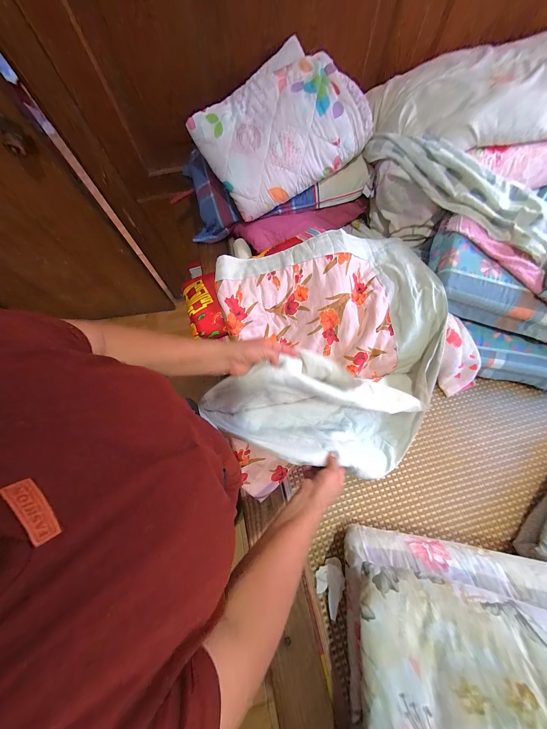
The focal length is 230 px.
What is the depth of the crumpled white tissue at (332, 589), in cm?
49.4
